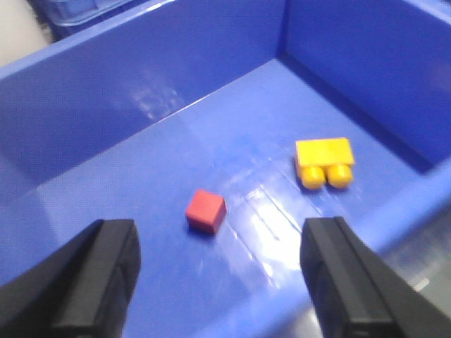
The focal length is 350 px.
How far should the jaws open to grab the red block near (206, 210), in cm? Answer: 4.2 cm
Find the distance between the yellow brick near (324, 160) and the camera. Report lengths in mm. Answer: 401 mm
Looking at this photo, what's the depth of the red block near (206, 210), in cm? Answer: 38.2 cm
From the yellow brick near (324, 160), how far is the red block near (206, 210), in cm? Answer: 14.8 cm
